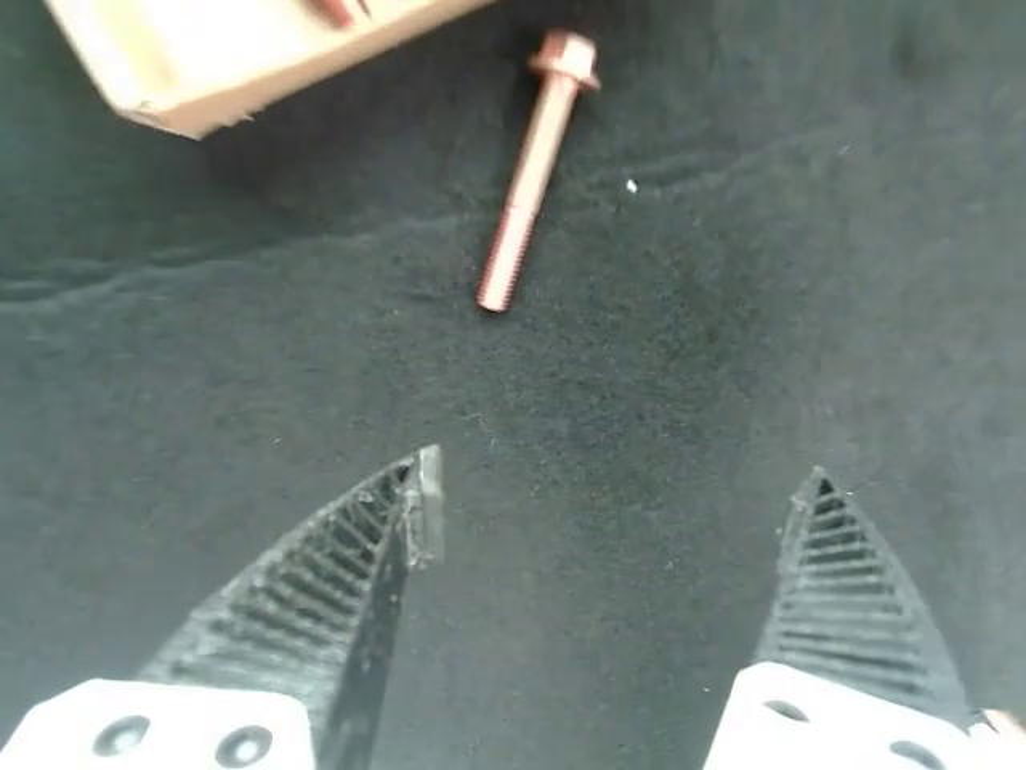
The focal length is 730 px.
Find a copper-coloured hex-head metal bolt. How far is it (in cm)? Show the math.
Position in the image: (565, 60)
Edge pixels: (520, 268), (573, 33)
Size in pixels = sqrt((573 - 520)**2 + (268 - 33)**2) = 241 px
True size ~ 6.0 cm
Distance = focal length * true size / size in pixels = 730 * 6.0 / 241 = 18.2 cm
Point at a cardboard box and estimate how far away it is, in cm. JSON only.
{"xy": [186, 68], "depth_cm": 18.1}
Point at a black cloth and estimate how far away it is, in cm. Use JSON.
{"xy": [241, 320], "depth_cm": 19.6}
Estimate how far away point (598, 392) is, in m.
0.209
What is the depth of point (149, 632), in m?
0.212
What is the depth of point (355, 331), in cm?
19.8
